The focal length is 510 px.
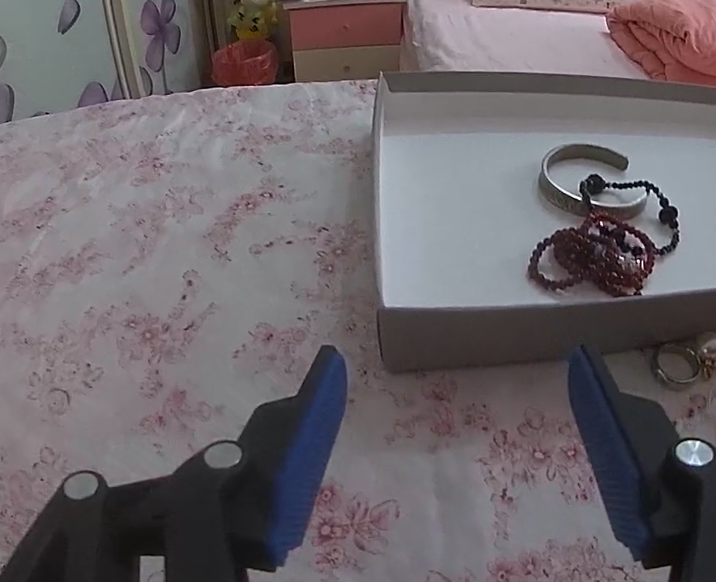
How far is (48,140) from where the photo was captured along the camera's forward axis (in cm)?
36.4

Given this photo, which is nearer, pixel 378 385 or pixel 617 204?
pixel 378 385

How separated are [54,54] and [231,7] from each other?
1072 mm

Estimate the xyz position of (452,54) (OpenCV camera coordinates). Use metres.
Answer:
(0.230, -0.611, 1.202)

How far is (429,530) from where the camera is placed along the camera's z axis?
14.4 centimetres

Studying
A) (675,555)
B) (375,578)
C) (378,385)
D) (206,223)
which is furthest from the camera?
(206,223)

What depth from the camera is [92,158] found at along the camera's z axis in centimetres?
32.7

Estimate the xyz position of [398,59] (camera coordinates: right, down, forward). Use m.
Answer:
(0.133, -0.883, 1.809)

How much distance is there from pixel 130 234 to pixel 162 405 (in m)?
0.117

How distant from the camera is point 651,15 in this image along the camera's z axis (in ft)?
3.409

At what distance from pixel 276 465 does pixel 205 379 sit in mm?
116

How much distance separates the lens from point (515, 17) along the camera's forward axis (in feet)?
4.636

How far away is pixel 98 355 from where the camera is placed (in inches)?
7.93

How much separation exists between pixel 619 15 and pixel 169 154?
1.489 meters

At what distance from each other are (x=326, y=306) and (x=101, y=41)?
1391mm

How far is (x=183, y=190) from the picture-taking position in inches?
11.22

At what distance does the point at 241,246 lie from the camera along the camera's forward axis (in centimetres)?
24.5

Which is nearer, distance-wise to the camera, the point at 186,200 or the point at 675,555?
the point at 675,555

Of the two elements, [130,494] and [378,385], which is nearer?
[130,494]

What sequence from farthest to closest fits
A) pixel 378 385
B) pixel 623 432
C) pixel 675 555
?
pixel 378 385 → pixel 623 432 → pixel 675 555

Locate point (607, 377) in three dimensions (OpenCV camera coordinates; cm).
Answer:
(5.0, 1.9, 9.4)

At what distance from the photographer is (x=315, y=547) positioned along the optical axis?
0.468ft

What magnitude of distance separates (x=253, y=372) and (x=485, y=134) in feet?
0.686
